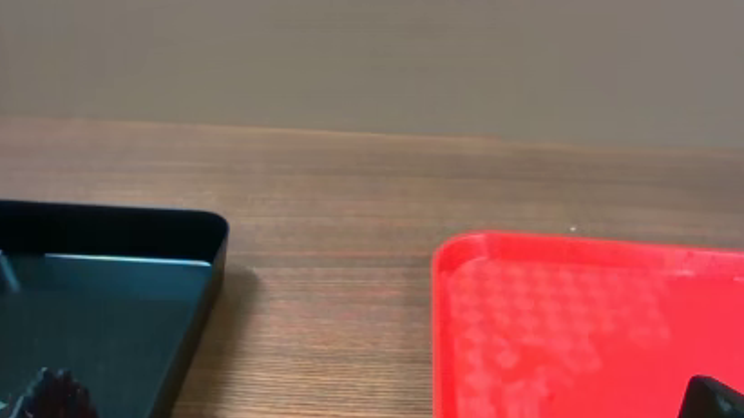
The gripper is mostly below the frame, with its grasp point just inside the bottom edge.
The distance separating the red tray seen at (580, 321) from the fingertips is 307 mm.
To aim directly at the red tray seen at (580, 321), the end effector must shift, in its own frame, down.
